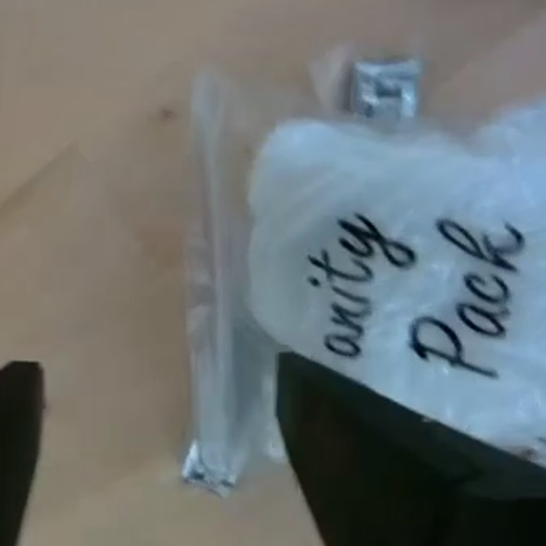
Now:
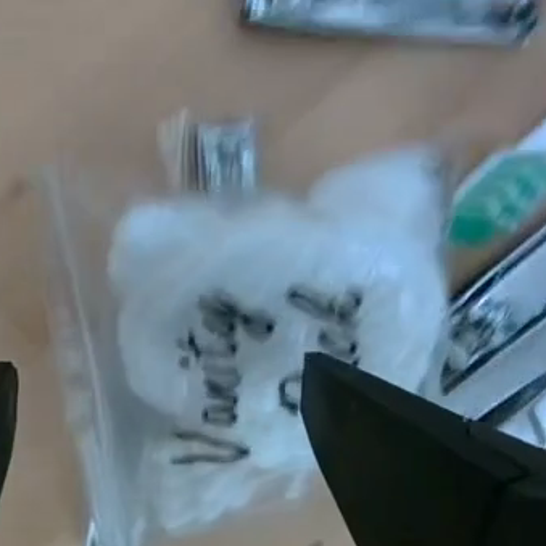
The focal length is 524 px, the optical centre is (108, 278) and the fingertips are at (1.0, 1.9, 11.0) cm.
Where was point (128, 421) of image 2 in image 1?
[245, 344]
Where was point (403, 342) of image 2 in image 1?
out of view
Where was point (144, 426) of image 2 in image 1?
[260, 351]
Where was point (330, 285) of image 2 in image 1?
[487, 218]
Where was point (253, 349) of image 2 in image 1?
[390, 276]
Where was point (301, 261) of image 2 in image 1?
[454, 190]
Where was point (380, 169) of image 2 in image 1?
out of view
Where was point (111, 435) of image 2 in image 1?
[228, 356]
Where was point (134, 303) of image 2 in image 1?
[268, 216]
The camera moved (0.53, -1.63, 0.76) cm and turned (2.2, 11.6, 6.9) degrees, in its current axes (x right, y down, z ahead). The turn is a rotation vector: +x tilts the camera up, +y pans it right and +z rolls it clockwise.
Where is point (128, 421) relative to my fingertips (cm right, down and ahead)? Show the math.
Same point in image 1: (245, 344)
Lens distortion: small
Corrected for the turn = (245, 344) rotated by (-2.2, -11.6, -6.9) degrees = (144, 352)
Disparity in y = 352 − 421 = -69 px
Pixels from centre = 352 − 278 = 74 px
Depth = (focal length × move down − pixels from centre × move ahead) ÷ disparity = (524 × (-1.63) − 74 × 0.76) ÷ (-69) = (-854.12 − 56.24) ÷ (-69) = -910.36 ÷ (-69) = 13.2 cm
Right of the camera = (x − centre x) × depth ÷ focal length = (128 − 108) × 13.2 ÷ 524 = 0.5 cm
Down from the camera = (y − centre y) × depth ÷ focal length = (421 − 278) × 13.2 ÷ 524 = 3.6 cm
Offset = (right, down, depth) − fingertips = (0.5, 3.6, 13.2) − (1.0, 1.9, 11.0) = (-0.5, 1.7, 2.2) cm
Would the fingertips close on that exact spot? no
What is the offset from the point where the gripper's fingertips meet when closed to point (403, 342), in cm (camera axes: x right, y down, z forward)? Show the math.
Same point in image 1: out of view, so can't triangulate
Estimated depth ≈ 11.6 cm
Right of the camera = (x − centre x) × depth ÷ focal length = (403 − 108) × 11.6 ÷ 524 = 6.5 cm
Down from the camera = (y − centre y) × depth ÷ focal length = (342 − 278) × 11.6 ÷ 524 = 1.4 cm
Offset = (right, down, depth) − fingertips = (6.5, 1.4, 11.6) − (1.0, 1.9, 11.0) = (5.5, -0.5, 0.6) cm
Would the fingertips close on that exact spot? no
